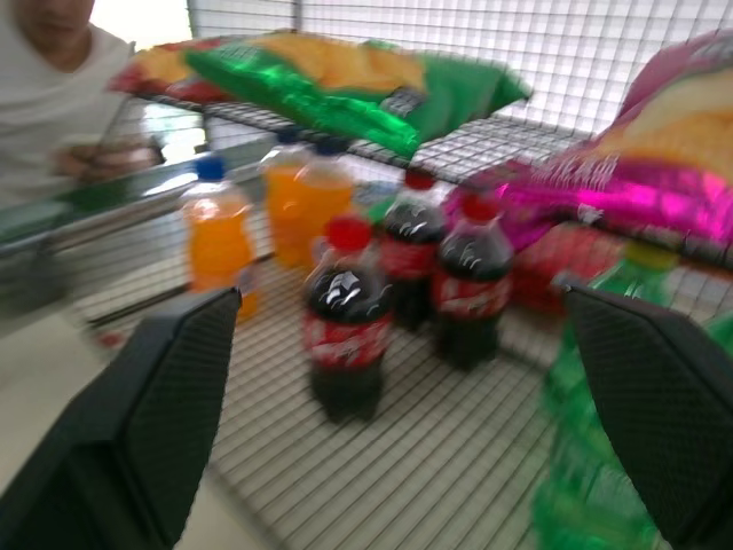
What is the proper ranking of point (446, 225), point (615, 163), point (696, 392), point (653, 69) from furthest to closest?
point (446, 225) → point (653, 69) → point (615, 163) → point (696, 392)

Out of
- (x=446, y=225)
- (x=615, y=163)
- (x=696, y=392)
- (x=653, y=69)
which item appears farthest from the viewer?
(x=446, y=225)

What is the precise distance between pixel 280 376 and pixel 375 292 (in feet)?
0.441

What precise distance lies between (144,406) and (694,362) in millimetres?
78

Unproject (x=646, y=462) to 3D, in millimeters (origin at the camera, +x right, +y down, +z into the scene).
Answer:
(48, 31, 75)

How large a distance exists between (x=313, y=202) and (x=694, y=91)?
35.7cm

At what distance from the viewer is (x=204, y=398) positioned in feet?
0.260

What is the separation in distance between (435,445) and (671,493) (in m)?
0.285

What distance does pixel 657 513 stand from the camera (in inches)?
2.84

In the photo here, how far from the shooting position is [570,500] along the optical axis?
0.251 m

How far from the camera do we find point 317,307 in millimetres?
318

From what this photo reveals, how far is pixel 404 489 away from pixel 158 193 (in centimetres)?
45.7

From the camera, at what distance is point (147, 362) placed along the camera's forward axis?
0.214ft

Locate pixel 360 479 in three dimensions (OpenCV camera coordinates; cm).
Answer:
(-0.1, 14.2, 31.1)

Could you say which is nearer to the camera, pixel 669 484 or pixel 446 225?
pixel 669 484

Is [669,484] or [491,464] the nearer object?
[669,484]

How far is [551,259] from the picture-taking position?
47.4 cm

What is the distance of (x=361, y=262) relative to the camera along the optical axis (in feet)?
1.029

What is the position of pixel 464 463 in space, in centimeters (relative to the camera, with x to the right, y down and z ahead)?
(7.4, 13.7, 32.5)

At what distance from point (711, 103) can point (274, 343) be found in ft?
1.185

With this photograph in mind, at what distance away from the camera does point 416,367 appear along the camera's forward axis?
405 mm

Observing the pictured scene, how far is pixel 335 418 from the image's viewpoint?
0.355m

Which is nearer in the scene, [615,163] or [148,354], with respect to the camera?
[148,354]
